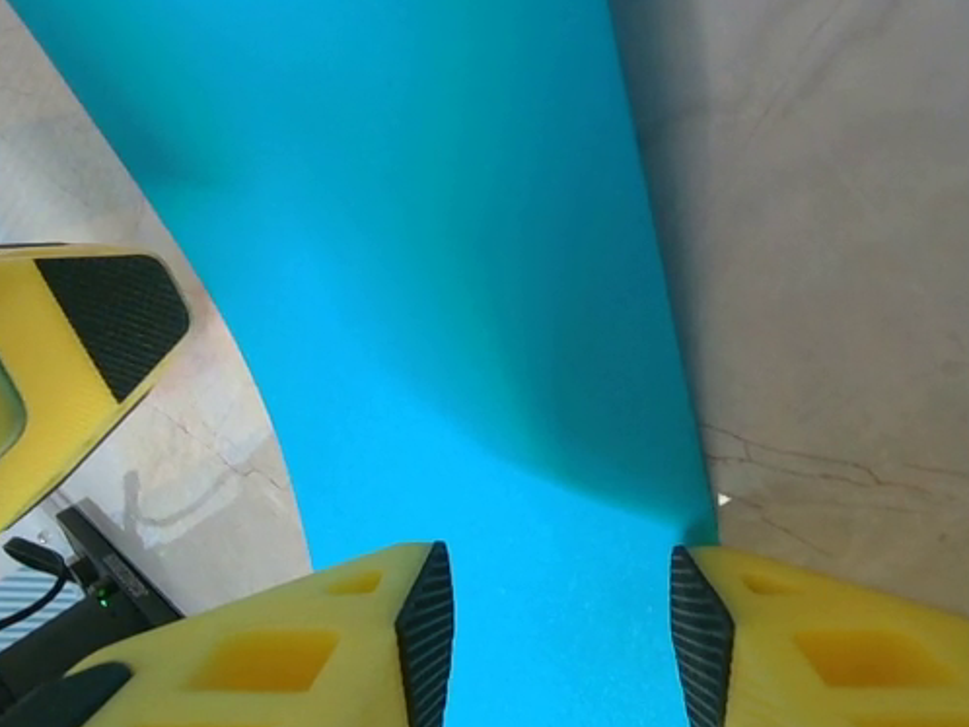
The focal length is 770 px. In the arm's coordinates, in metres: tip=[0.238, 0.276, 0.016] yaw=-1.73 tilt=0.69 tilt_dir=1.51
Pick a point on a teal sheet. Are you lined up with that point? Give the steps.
Teal sheet: at (335, 37)
Spot straight below the gripper: (602, 542)
Error right in the picture ≈ -0.038 m
Error up in the picture ≈ 0.059 m
Picture right, in the arm's axes = (cos(yaw), sin(yaw)) = (cos(-1.73), sin(-1.73)) = (-0.159, -0.987)
Picture up, in the arm's axes = (-sin(yaw), cos(yaw)) = (0.987, -0.159)
Move = error right · picture right + error up · picture up = -0.038 · (-0.159, -0.987) + 0.059 · (0.987, -0.159) = (0.064, 0.028) m
Target = tip + move = (0.238, 0.276) + (0.064, 0.028) = (0.302, 0.304) m
Length of the move = √(0.064² + 0.028²) = 0.070 m
Lined up (within 0.02 m)? 0.070 ≥ 0.02, so no
